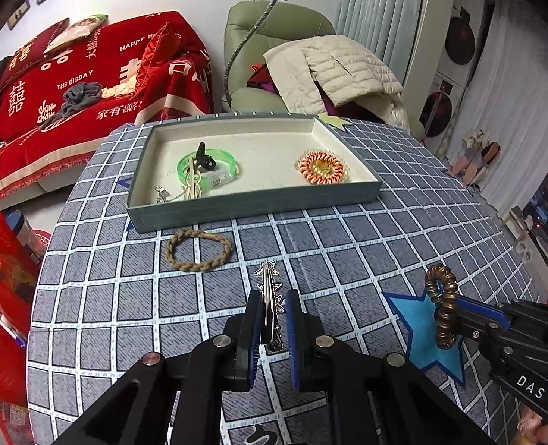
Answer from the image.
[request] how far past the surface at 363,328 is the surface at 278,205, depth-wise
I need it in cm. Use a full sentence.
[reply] Depth-wise, the surface at 278,205 exceeds the surface at 363,328 by 7.2 cm.
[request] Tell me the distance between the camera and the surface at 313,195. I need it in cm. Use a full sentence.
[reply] Along the camera's viewing axis, the surface at 313,195 is 24.2 cm out.
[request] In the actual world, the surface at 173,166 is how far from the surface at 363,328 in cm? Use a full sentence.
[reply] The estimated distance from the surface at 363,328 to the surface at 173,166 is 29.6 cm.
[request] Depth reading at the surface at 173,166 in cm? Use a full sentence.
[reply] The range from the camera to the surface at 173,166 is 29.0 cm.
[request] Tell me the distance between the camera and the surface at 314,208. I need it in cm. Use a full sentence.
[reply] The surface at 314,208 is at a depth of 26.1 cm.
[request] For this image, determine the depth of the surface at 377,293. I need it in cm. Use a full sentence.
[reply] The depth of the surface at 377,293 is 19.0 cm.
